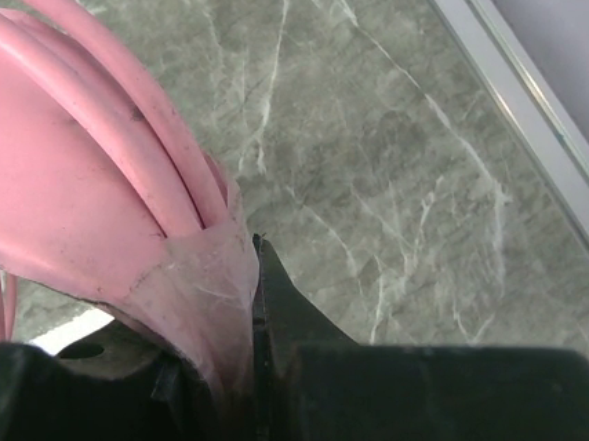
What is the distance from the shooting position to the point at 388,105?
429 millimetres

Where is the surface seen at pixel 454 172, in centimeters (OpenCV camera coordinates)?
(12.2, -3.7, 42.3)

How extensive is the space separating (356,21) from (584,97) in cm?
19.1

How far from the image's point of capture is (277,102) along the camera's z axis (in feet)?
1.409

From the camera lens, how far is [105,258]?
0.077 meters

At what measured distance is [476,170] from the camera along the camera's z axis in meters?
0.423

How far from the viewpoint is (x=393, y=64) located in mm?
433

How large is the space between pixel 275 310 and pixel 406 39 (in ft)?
1.276

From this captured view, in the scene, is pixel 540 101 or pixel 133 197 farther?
pixel 540 101

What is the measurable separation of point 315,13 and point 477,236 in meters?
0.219

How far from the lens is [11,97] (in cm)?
8.4

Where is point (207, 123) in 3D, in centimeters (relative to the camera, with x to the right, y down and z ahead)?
(-7.0, -7.8, 42.8)

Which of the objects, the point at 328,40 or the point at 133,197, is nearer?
the point at 133,197

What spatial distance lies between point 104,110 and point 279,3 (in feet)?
1.290

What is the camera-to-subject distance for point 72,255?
7.6 cm

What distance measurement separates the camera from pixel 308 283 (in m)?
0.414

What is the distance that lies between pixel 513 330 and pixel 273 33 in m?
0.292

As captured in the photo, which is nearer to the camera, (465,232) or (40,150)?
(40,150)

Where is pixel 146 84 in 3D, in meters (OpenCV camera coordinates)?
(-0.025, -0.023, 0.089)

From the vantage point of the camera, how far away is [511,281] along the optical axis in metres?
0.414
